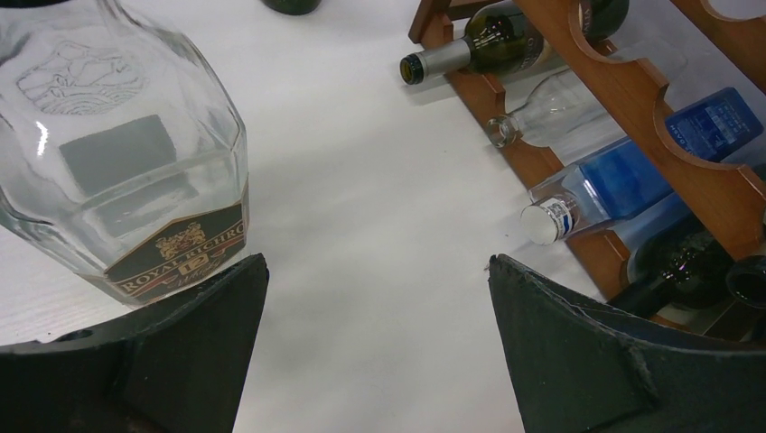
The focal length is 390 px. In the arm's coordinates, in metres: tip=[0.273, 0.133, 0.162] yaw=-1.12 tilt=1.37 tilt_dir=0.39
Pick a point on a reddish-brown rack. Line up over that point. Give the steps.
Reddish-brown rack: at (722, 189)
Spot straight below the gripper: (318, 333)
Offset right in the image ≈ 0.236 m
Offset up in the image ≈ 0.078 m
Image right, in the arm's axes = (cos(yaw), sin(yaw)) = (cos(-1.12), sin(-1.12)) = (0.436, -0.900)
Image up, in the arm's axes = (-sin(yaw), cos(yaw)) = (0.900, 0.436)
Move = offset right × image right + offset up × image up = 0.236 × (0.436, -0.900) + 0.078 × (0.900, 0.436) = (0.173, -0.178) m
Target = tip + move = (0.273, 0.133) + (0.173, -0.178) = (0.446, -0.045) m
Length of the move = √(0.173² + (-0.178)²) = 0.248 m
Already lined up (within 0.02 m)? 0.248 ≥ 0.02, so no
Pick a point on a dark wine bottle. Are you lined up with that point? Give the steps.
Dark wine bottle: at (685, 262)
Spot straight below the gripper: (318, 333)
Offset right in the image ≈ 0.295 m
Offset up in the image ≈ 0.063 m
Image right, in the arm's axes = (cos(yaw), sin(yaw)) = (cos(-1.12), sin(-1.12)) = (0.436, -0.900)
Image up, in the arm's axes = (-sin(yaw), cos(yaw)) = (0.900, 0.436)
Move = offset right × image right + offset up × image up = 0.295 × (0.436, -0.900) + 0.063 × (0.900, 0.436) = (0.185, -0.238) m
Target = tip + move = (0.273, 0.133) + (0.185, -0.238) = (0.458, -0.105) m
Length of the move = √(0.185² + (-0.238)²) = 0.301 m
Lined up (within 0.02 m)? 0.301 ≥ 0.02, so no
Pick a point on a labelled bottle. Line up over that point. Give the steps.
Labelled bottle: at (610, 185)
Spot straight below the gripper: (318, 333)
Offset right in the image ≈ 0.202 m
Offset up in the image ≈ 0.105 m
Image right, in the arm's axes = (cos(yaw), sin(yaw)) = (cos(-1.12), sin(-1.12)) = (0.436, -0.900)
Image up, in the arm's axes = (-sin(yaw), cos(yaw)) = (0.900, 0.436)
Move = offset right × image right + offset up × image up = 0.202 × (0.436, -0.900) + 0.105 × (0.900, 0.436) = (0.183, -0.136) m
Target = tip + move = (0.273, 0.133) + (0.183, -0.136) = (0.456, -0.003) m
Length of the move = √(0.183² + (-0.136)²) = 0.228 m
Already lined up (within 0.02 m)? 0.228 ≥ 0.02, so no
